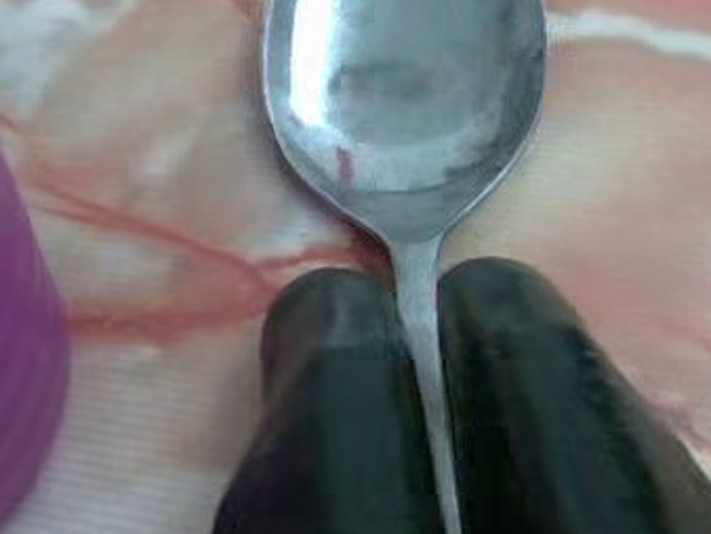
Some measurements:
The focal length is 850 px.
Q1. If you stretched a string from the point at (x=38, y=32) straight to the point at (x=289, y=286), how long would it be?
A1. Around 6.6 centimetres

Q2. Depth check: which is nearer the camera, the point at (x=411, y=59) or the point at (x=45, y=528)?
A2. The point at (x=45, y=528)

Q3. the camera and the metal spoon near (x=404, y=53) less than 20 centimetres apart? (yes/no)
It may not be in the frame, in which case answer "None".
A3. Yes

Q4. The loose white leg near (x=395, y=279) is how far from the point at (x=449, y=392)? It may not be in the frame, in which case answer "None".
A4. None

